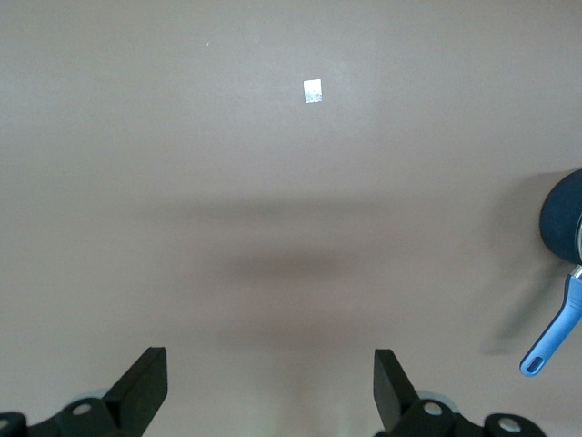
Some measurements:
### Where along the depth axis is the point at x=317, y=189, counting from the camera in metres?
0.543 m.

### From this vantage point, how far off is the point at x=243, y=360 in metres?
0.617 m.

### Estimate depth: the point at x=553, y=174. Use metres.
0.539 m.

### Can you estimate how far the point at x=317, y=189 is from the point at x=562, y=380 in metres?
0.565 m.

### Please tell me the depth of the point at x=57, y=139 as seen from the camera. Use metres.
0.522 m.

